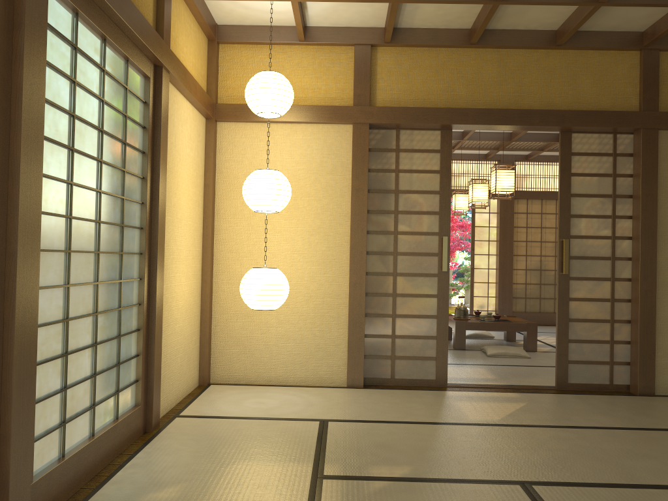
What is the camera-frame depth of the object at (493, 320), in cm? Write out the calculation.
Opposite edges: (476, 320), (509, 320)
Physical span across the view ~ 42.4 cm
Span in pixels = 509 - 476 = 33 px
Focal length ~ 580 px
Depth = focal length * physical span / span in pixels = 580 * 42.4 / 33 = 745.2 cm
